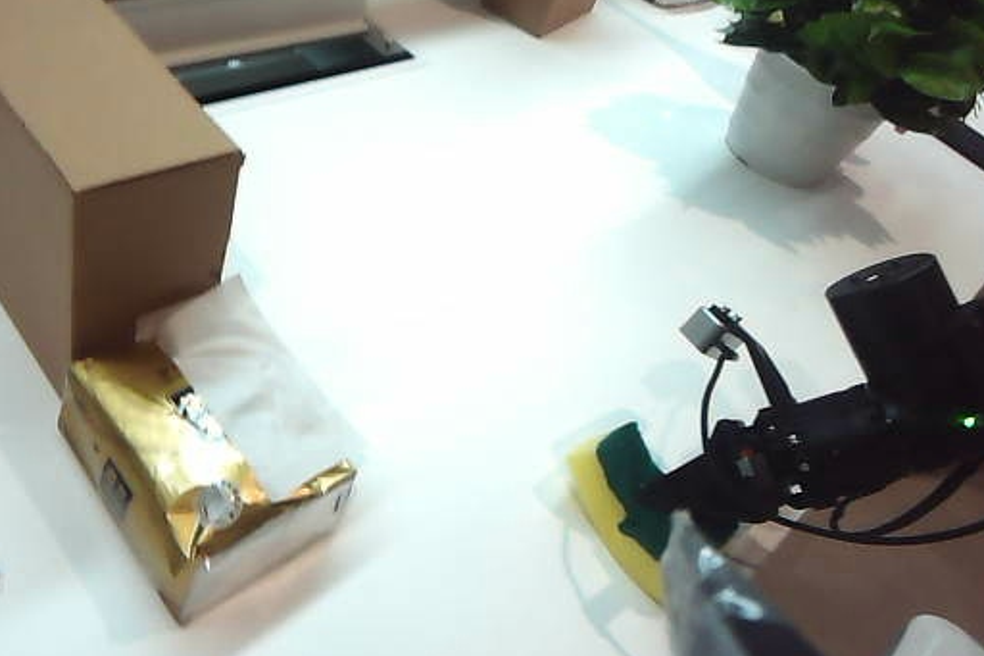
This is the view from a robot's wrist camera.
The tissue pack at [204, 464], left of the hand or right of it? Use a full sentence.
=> Relative to the end effector, the tissue pack at [204, 464] falls on the left.
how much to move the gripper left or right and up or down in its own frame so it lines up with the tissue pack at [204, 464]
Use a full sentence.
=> To center the tissue pack at [204, 464] on the tool axis, the gripper moves 0.095 m to the left and 0.243 m down.
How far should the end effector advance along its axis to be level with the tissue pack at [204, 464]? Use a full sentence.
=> In the pointing direction, the distance still to close between the jaws and the tissue pack at [204, 464] is 0.252 m.
